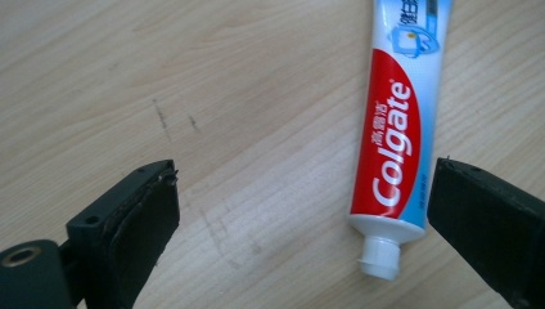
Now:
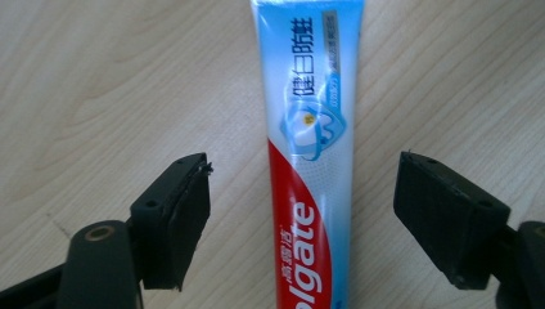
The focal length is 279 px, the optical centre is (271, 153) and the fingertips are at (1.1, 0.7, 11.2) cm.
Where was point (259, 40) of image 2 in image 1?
out of view
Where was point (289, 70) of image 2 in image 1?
[399, 8]
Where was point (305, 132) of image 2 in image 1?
[408, 41]
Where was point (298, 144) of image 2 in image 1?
[401, 47]
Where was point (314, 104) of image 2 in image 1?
[416, 28]
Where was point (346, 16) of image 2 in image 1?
out of view
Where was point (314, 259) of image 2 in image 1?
[406, 126]
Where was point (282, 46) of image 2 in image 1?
out of view
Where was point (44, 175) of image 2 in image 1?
[167, 71]
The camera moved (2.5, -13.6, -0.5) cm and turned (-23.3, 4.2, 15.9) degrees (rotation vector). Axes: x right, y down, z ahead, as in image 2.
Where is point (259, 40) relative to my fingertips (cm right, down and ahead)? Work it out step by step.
In image 1: out of view, so can't triangulate
Depth ≈ 14.1 cm
Right of the camera = (x − centre x) × depth / focal length = (259 − 271) × 14.1 / 279 = -0.6 cm
Down from the camera = (y − centre y) × depth / focal length = (40 − 153) × 14.1 / 279 = -5.7 cm
Offset = (right, down, depth) − fingertips = (-0.6, -5.7, 14.1) − (1.1, 0.7, 11.2) = (-1.7, -6.4, 2.9) cm
Is that point where the fingertips would close? no
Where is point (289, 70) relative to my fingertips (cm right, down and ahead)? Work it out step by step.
In image 1: (399, 8)
Lens distortion: small
Corrected for the turn = (399, 8) rotated by (23.3, -4.2, -15.9) degrees = (343, -224)
Shift in y = -224 − 70 = -294 px
Pixels from centre = -224 − 153 = -377 px
Depth = (focal length × move down − pixels from centre × move ahead) / shift = (279 × (-13.6) − (-377) × (-0.5)) / (-294) = (-3794.4 − 188.5) / (-294) = -3982.9 / (-294) = 13.5 cm
Right of the camera = (x − centre x) × depth / focal length = (289 − 271) × 13.5 / 279 = 0.9 cm
Down from the camera = (y − centre y) × depth / focal length = (70 − 153) × 13.5 / 279 = -4.0 cm
Offset = (right, down, depth) − fingertips = (0.9, -4.0, 13.5) − (1.1, 0.7, 11.2) = (-0.2, -4.7, 2.3) cm
Is that point where the fingertips would close? no
